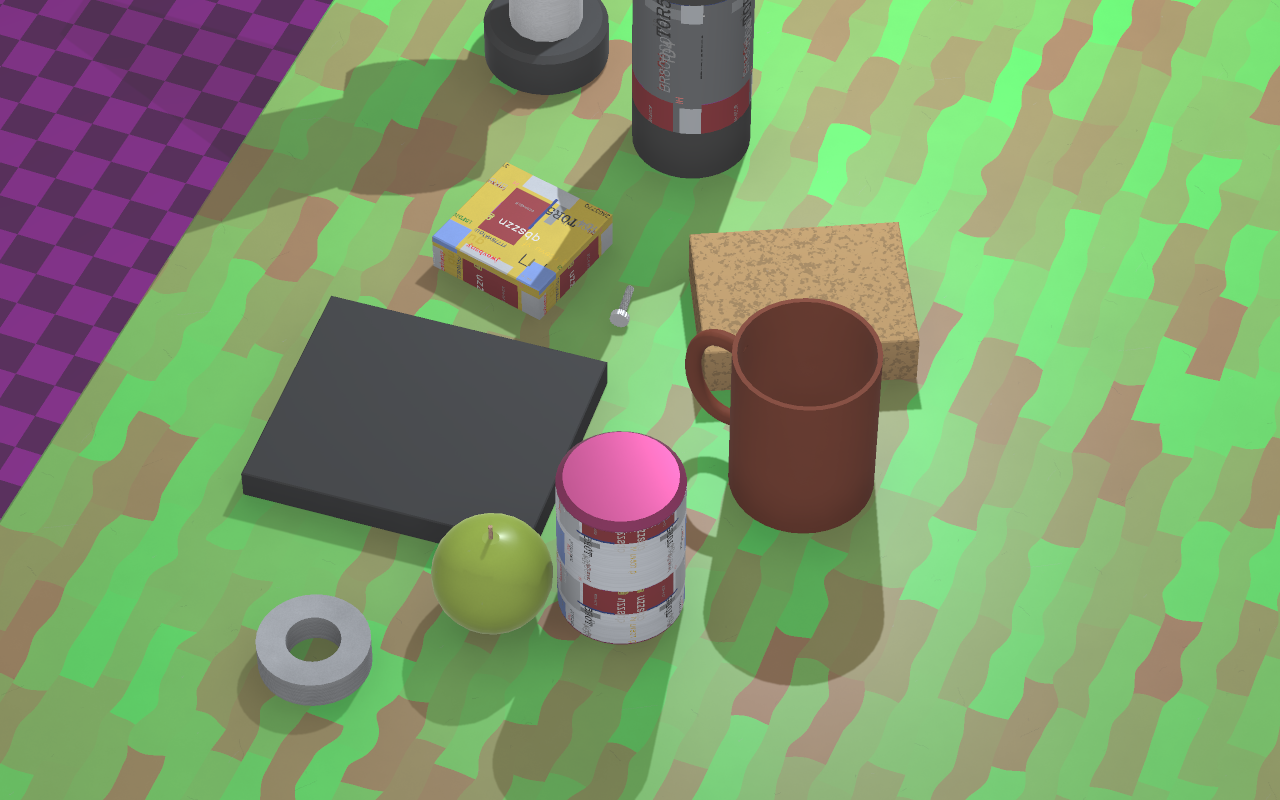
est. distance point x=1061, y=569 to the box at pixel x=522, y=240 = 1.3 feet
the bolt at pixel x=621, y=313 camera range = 8.2 feet
distance camera to the box at pixel x=522, y=240 = 8.2 feet
